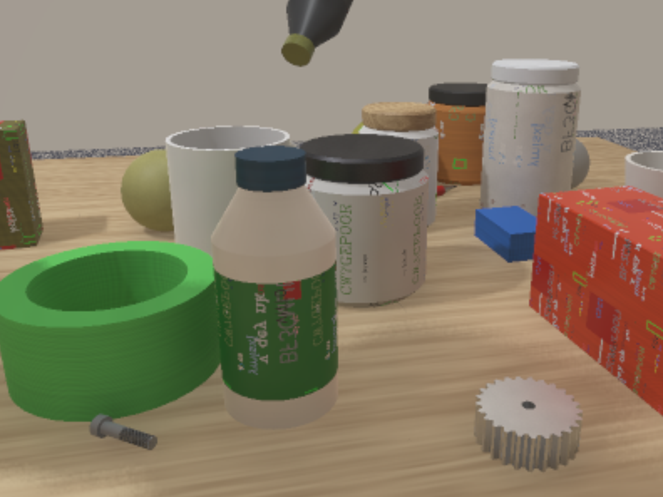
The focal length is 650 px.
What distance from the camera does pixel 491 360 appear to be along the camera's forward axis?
0.346 metres

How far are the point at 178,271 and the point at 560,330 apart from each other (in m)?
0.220

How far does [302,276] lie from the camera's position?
27.4 cm

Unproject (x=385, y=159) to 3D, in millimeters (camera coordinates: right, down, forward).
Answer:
(32, -52, 375)

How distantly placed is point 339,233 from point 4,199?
27.3 cm

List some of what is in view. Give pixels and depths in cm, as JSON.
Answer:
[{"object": "jar", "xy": [529, 131], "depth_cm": 50.7}]

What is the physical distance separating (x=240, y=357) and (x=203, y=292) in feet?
0.160

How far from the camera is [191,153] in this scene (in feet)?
1.403

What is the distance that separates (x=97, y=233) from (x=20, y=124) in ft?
0.329

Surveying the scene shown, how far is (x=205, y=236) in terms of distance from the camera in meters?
0.447

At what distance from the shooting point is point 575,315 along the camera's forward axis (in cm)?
35.4

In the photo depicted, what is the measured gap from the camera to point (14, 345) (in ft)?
0.999

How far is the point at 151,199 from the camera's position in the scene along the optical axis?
0.509 metres

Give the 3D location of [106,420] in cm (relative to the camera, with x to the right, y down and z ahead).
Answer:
(-9.8, 7.5, 29.6)

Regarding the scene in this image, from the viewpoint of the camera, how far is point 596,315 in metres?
0.335
